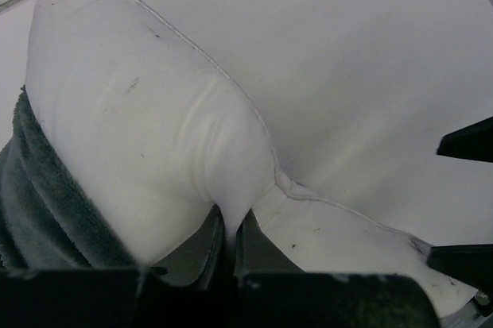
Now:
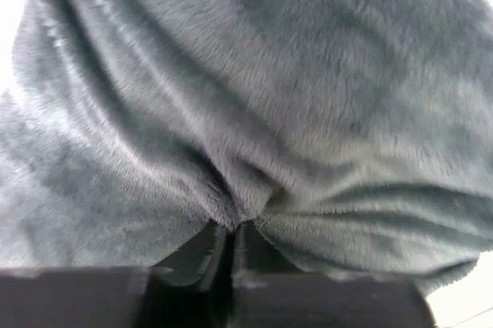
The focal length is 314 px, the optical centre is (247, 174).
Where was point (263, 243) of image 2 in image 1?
on the gripper
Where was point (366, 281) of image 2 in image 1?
on the gripper
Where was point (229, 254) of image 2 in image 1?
on the gripper
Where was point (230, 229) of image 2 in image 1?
on the gripper
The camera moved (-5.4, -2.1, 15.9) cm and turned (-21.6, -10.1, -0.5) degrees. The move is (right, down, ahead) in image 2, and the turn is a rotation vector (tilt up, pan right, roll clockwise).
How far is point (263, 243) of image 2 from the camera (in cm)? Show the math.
Match in image 1: it moves with the camera, so can't triangulate
Depth ≈ 9.6 cm
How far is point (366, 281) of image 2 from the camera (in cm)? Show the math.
Match in image 1: it moves with the camera, so can't triangulate
Depth ≈ 3.3 cm
